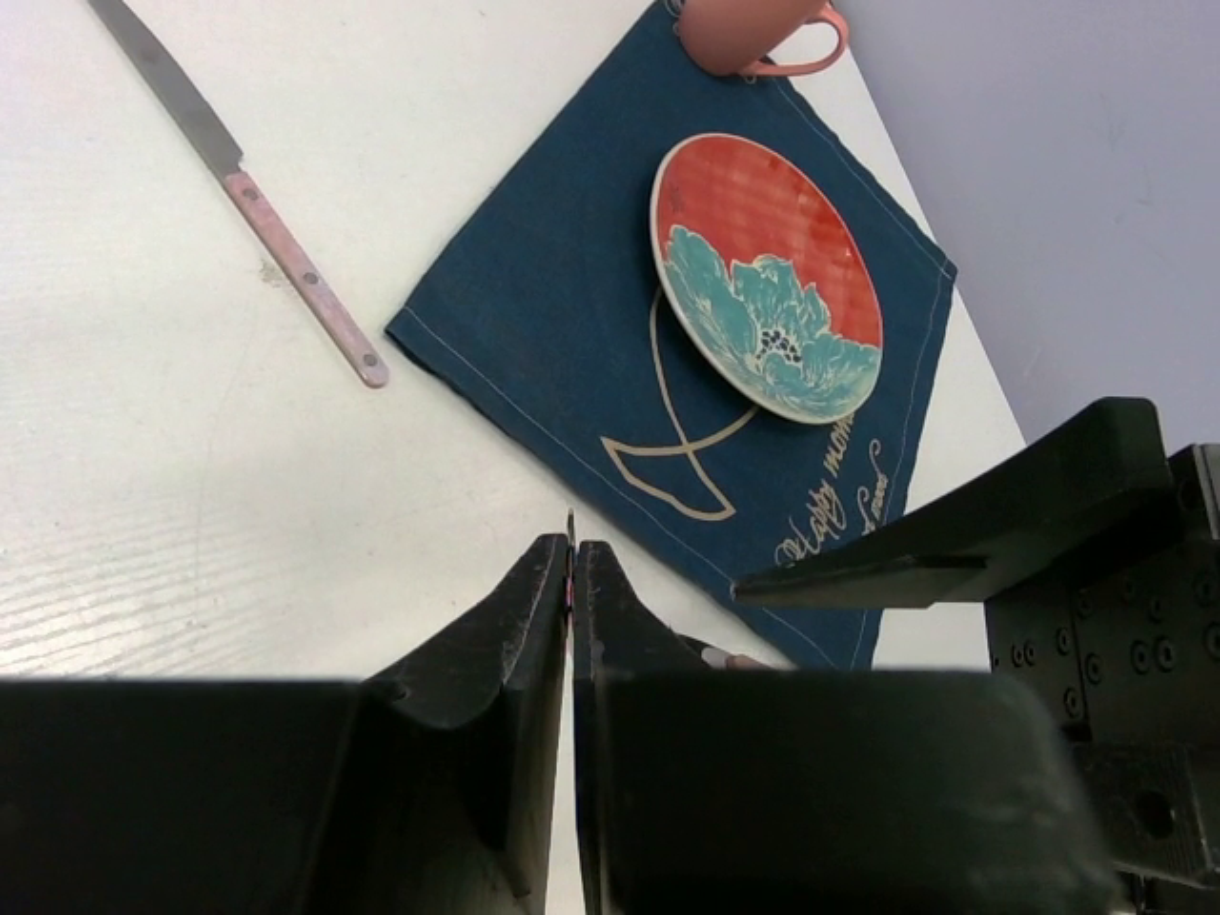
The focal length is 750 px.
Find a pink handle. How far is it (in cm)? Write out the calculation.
Position in the image: (264, 220)
Edges: (231, 174), (382, 385)
Size in the image = sqrt((382 - 231)^2 + (385 - 174)^2) = 259 px
Actual size ≈ 11.6 cm
Depth = focal length * actual size / size in the image = 750 * 11.6 / 259 = 33.6 cm
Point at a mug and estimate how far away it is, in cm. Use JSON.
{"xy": [727, 37], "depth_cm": 54.5}
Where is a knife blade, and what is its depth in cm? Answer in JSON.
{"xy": [145, 52], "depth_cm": 33.2}
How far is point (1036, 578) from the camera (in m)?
0.198
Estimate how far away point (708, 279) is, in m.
0.487
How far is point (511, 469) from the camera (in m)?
0.377
